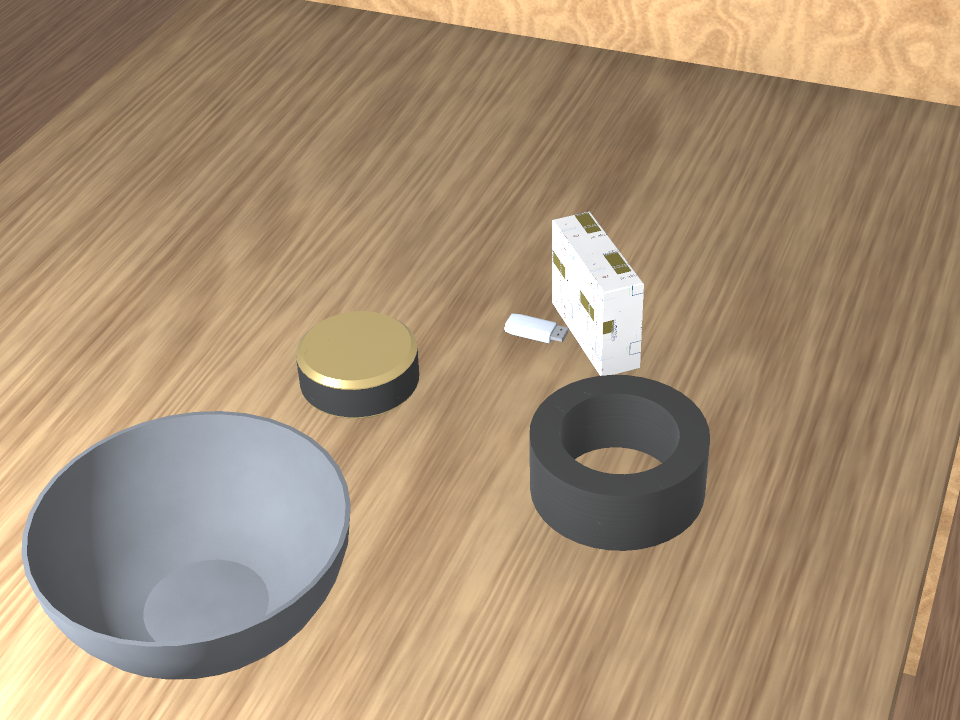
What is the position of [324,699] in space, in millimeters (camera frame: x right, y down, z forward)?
(-89, 194, 875)

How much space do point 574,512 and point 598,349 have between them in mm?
166

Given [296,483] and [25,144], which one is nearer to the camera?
[296,483]

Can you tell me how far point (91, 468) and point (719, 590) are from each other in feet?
1.279

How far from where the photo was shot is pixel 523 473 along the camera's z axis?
39.90 inches

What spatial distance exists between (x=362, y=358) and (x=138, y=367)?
0.578 feet

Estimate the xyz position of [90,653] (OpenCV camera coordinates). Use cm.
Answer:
(-21.5, 16.2, 84.1)

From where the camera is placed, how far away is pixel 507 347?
1.116m

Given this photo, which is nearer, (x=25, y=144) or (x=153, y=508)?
(x=153, y=508)

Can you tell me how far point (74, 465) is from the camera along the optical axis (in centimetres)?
92.0

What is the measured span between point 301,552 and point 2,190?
1.757ft

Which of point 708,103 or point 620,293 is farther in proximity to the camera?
point 708,103

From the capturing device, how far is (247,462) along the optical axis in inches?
37.88

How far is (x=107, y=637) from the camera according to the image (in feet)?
2.668

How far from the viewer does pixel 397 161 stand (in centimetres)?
131.6

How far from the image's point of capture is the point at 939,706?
178.6 centimetres

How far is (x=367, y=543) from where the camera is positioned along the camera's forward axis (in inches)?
38.13
